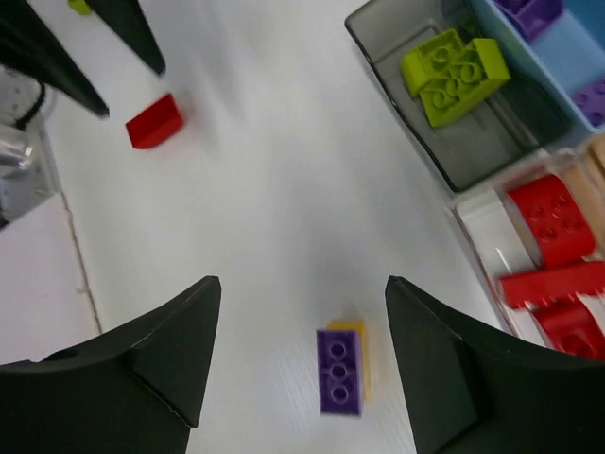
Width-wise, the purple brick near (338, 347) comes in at 0.034 m.
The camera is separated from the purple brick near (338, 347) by 0.285 m.
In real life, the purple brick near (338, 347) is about 0.061 m long.
